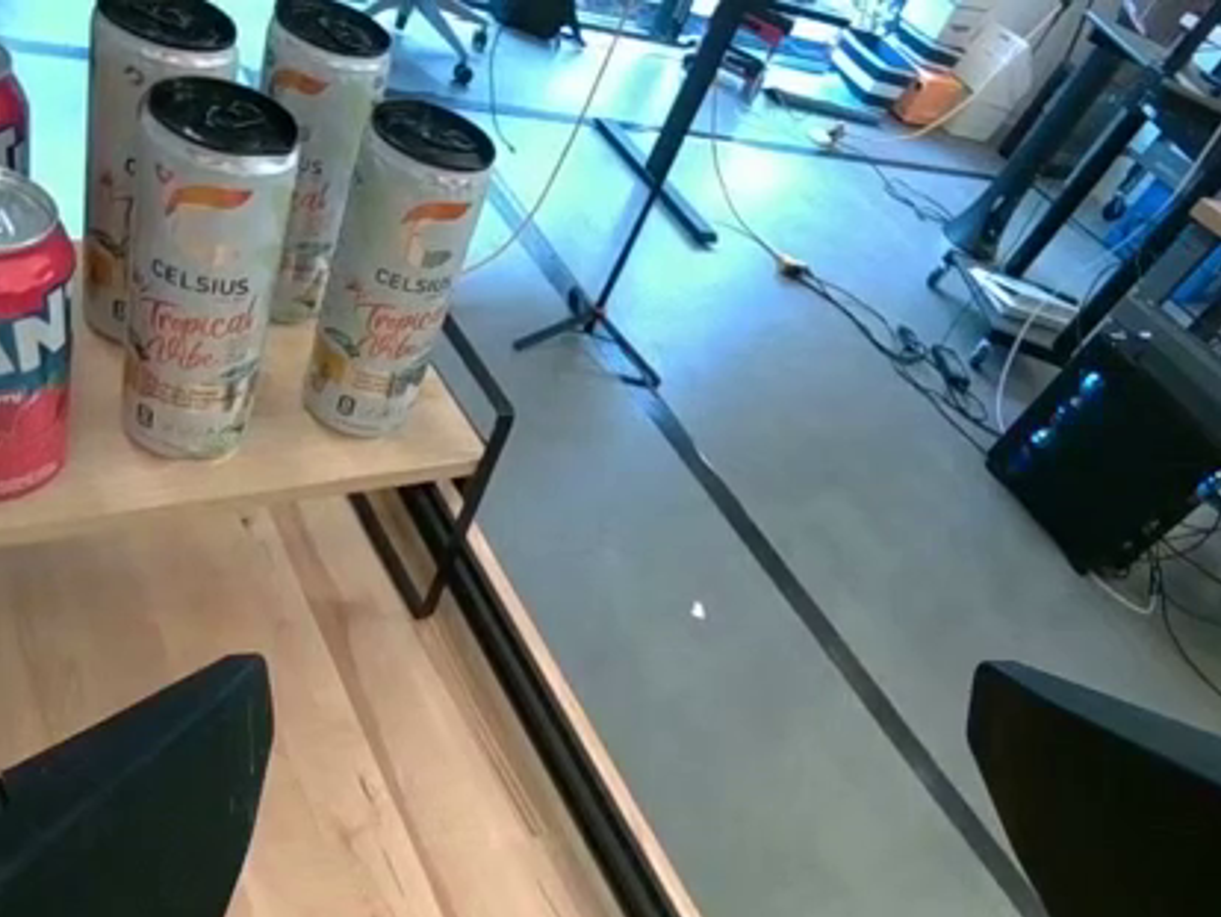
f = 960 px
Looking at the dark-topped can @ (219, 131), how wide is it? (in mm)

approx. 53 millimeters

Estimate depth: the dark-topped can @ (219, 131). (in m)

approx. 0.341 meters

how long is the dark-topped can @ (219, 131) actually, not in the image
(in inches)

approx. 6.2 inches

